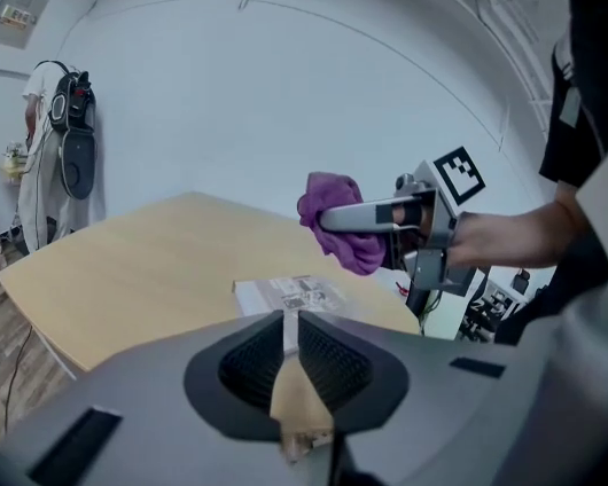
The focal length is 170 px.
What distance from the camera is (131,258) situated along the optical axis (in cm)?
29.2

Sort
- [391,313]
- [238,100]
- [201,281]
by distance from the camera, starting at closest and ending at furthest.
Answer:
[201,281] < [391,313] < [238,100]

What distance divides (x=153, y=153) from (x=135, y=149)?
0.538 ft

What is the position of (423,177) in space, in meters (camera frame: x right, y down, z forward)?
(0.139, -0.072, 0.171)

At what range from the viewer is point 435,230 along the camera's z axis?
0.147m

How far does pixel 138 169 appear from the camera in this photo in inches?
32.69

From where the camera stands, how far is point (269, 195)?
103.6 centimetres

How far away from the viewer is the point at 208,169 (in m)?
0.917

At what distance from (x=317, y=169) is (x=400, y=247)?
91.9 centimetres

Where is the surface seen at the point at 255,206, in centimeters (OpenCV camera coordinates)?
(-31.0, -22.8, 105.6)

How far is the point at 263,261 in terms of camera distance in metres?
0.511

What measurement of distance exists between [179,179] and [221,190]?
12.13 inches

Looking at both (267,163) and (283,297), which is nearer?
(283,297)

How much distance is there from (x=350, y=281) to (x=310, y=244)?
0.269 metres

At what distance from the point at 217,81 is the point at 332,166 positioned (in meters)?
0.890

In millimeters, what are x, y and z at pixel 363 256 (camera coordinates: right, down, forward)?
(60, 14, 174)

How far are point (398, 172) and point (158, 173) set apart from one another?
1626 mm

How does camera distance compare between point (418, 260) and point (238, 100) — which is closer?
point (418, 260)

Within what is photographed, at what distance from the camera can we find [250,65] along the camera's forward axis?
0.680m

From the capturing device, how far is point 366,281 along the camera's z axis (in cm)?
62.7

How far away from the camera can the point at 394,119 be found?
0.890m

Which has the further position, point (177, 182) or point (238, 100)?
point (177, 182)

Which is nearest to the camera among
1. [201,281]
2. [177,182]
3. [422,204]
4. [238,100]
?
[422,204]
